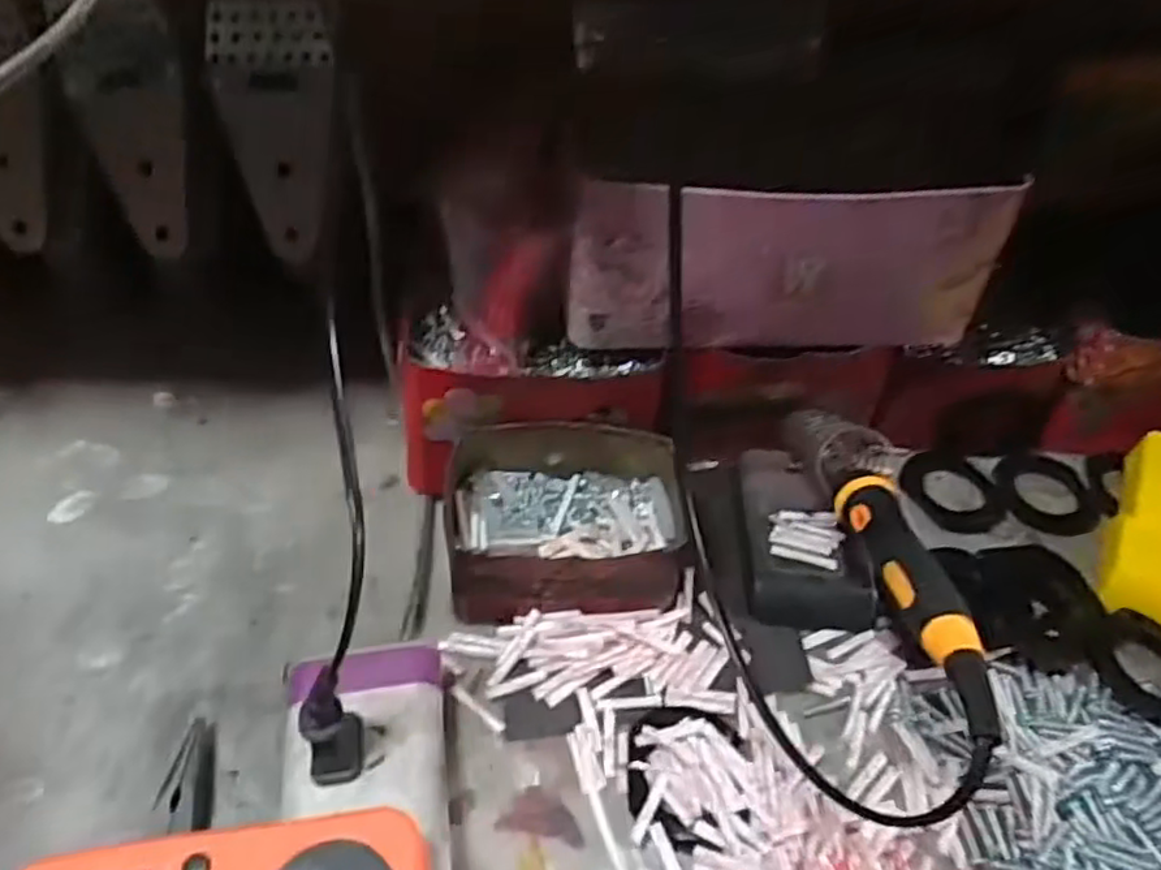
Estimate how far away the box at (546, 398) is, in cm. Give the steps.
Endpoints: (400, 398), (660, 398)
Real size ≈ 13.8 cm
Size in the image = 660 - 400 = 260 px
Focal length ≈ 820 px
Distance = focal length · real size / size in the image = 820 · 13.8 / 260 = 43.5 cm
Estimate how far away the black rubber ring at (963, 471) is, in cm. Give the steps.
Endpoints: (915, 454), (990, 530)
Real size ≈ 6.1 cm
Size in the image = √((990 - 915)² + (530 - 454)²) = 107 px
Distance = focal length · real size / size in the image = 820 · 6.1 / 107 = 46.7 cm
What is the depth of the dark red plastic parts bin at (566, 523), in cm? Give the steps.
Endpoints: (443, 522), (685, 522)
Real size ≈ 11.8 cm
Size in the image = 685 - 443 = 242 px
Distance = focal length · real size / size in the image = 820 · 11.8 / 242 = 40.0 cm
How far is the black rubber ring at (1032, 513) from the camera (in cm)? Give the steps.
Endpoints: (999, 493), (1090, 493)
Real size ≈ 5.2 cm
Size in the image = 1090 - 999 = 91 px
Distance = focal length · real size / size in the image = 820 · 5.2 / 91 = 46.9 cm
